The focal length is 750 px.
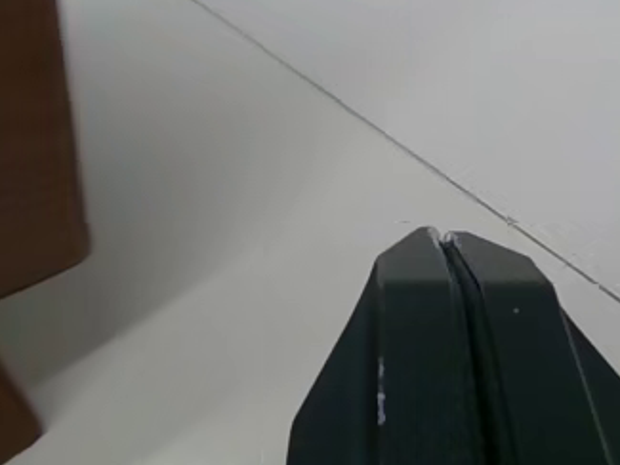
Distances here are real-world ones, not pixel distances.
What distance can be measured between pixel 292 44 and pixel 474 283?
0.225 meters

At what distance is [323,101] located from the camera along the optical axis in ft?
0.857

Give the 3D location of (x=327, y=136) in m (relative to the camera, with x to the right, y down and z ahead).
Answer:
(0.006, -0.032, 0.250)

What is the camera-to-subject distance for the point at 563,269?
0.660 ft

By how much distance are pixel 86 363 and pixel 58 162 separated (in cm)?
7.1

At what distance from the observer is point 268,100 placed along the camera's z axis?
0.264m

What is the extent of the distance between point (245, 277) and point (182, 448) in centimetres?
5.1

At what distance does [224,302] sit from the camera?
0.208 meters

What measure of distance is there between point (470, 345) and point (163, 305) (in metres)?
0.151

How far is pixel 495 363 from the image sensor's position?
0.215 ft

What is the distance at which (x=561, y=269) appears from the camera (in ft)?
0.660

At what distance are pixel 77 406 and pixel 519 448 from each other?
6.08 inches

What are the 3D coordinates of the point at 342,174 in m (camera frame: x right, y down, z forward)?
(0.011, -0.019, 0.237)

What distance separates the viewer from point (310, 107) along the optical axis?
0.260 metres

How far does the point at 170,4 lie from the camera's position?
311mm

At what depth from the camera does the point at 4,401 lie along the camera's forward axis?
17.6cm

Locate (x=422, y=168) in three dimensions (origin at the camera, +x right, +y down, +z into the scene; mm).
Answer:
(36, -20, 236)
